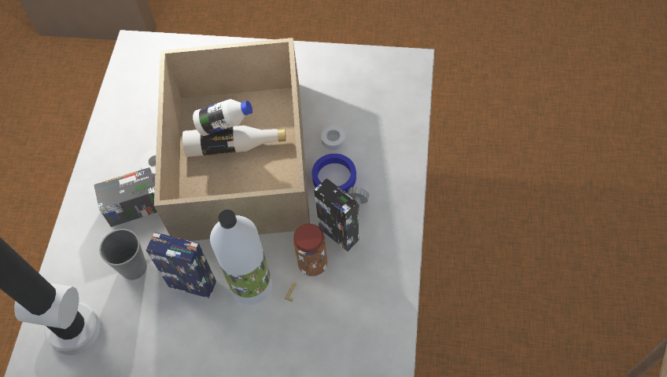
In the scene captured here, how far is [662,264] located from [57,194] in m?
1.976

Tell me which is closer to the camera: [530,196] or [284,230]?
[284,230]

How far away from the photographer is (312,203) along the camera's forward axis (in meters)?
1.652

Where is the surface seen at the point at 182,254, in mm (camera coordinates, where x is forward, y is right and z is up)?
(1395, -285, -123)

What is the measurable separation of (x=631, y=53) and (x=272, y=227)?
1.745m

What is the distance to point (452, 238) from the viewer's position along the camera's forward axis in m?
2.370

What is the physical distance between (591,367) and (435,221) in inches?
25.07

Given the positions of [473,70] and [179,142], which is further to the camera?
[473,70]

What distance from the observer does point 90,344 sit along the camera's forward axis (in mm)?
1502

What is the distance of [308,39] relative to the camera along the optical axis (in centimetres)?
280.4

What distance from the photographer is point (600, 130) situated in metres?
2.548

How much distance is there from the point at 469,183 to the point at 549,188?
25.9 centimetres

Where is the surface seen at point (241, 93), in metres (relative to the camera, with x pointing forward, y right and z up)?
(1.808, -0.223, 0.231)

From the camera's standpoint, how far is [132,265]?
1.509 meters

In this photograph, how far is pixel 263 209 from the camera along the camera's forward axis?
1522 millimetres

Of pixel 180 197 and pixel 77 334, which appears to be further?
pixel 180 197

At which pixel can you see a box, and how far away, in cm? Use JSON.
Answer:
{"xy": [337, 214], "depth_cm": 147.2}

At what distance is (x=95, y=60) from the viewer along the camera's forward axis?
2.796m
